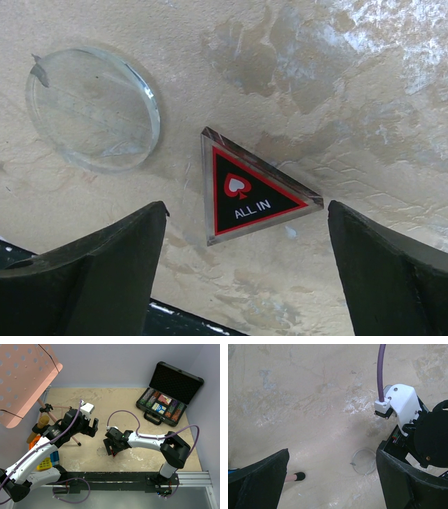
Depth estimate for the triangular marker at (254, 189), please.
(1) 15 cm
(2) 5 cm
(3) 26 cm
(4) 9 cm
(1) 15 cm
